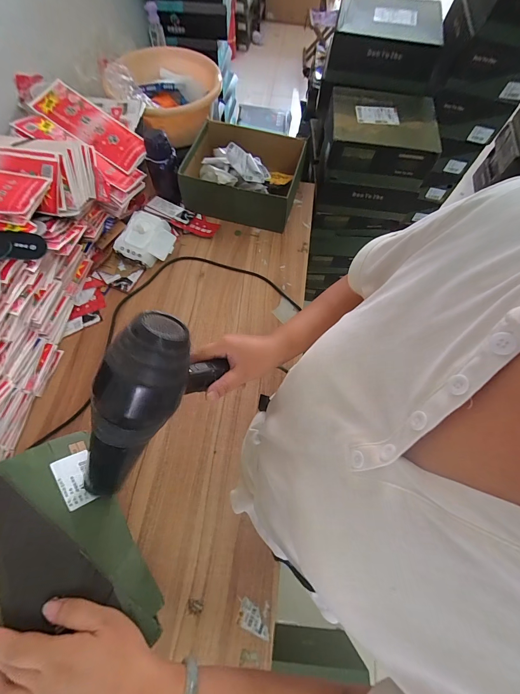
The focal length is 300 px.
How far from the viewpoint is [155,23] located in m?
1.22

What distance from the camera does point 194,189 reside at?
2.645 ft

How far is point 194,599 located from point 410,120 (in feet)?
4.50

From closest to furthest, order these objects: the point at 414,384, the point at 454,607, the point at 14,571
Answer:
the point at 454,607
the point at 414,384
the point at 14,571

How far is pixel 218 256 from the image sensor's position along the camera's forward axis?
0.88 m

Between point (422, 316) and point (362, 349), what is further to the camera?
point (362, 349)

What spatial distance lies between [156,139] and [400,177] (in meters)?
0.74

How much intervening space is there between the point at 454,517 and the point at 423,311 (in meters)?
0.14

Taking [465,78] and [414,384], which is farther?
[465,78]

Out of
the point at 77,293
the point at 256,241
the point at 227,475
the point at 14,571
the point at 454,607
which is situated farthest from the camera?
the point at 256,241

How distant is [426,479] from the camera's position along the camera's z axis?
18.1 centimetres

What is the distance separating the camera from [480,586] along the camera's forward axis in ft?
0.50

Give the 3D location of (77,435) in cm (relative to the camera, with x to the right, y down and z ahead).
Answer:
(-25.6, 12.3, 41.7)

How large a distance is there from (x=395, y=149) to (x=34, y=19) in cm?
117.7

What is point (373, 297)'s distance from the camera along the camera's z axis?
0.29 m

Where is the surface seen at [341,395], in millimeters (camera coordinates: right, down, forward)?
(70, 41, 256)

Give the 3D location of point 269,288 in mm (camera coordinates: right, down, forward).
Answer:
(26, -165, 842)

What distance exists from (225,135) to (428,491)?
1.07 metres

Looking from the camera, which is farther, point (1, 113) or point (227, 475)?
point (1, 113)

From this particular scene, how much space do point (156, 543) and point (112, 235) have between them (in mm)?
761

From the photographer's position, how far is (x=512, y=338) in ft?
0.54

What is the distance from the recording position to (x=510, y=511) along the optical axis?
148 mm

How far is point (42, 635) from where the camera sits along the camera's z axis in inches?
10.36
